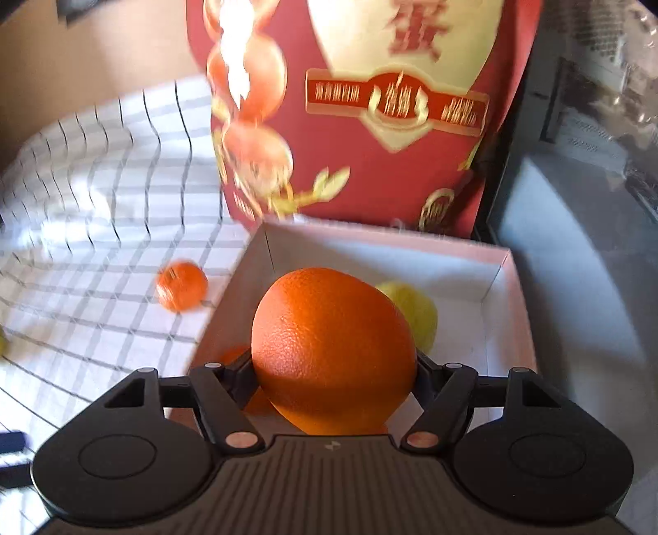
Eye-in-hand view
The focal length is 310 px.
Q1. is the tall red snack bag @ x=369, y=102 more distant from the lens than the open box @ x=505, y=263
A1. No.

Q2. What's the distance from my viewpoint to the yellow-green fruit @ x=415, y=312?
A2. Around 18.1 centimetres.

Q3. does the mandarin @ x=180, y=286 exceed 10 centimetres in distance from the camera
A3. Yes.

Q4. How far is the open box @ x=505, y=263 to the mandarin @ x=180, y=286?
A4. Around 25.7 centimetres.

